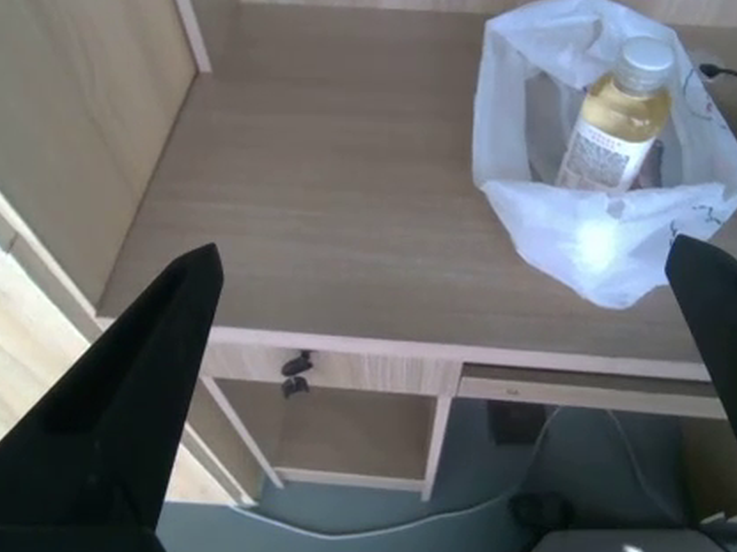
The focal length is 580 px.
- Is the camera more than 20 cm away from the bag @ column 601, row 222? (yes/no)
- yes
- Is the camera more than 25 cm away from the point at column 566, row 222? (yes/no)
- yes
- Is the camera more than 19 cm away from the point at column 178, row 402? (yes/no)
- no
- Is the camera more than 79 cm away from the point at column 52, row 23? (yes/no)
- no
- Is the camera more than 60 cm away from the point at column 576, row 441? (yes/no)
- yes
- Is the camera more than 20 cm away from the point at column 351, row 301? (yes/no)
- yes
